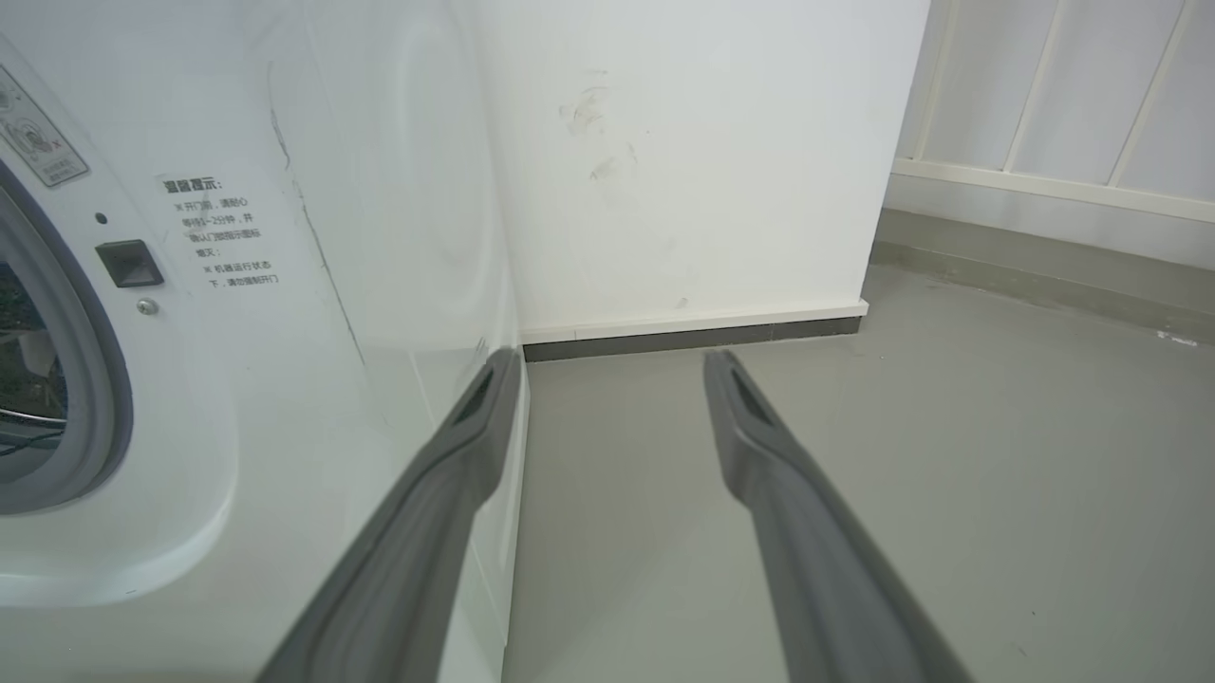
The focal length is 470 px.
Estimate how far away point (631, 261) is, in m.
0.879
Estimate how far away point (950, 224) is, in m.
1.331
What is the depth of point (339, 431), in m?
0.251
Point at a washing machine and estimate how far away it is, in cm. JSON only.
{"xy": [313, 237], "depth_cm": 19.7}
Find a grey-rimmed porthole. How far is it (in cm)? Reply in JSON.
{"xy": [90, 378], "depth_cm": 24.2}
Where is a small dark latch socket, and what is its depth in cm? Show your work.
Position in the image: (128, 263)
Endpoints: (118, 242), (141, 287)
Apparent size = √((141 − 118)² + (287 − 242)²) = 51 px
Physical size ≈ 2.2 cm
Depth = focal length × physical size / apparent size = 470 × 2.2 / 51 = 20.3 cm
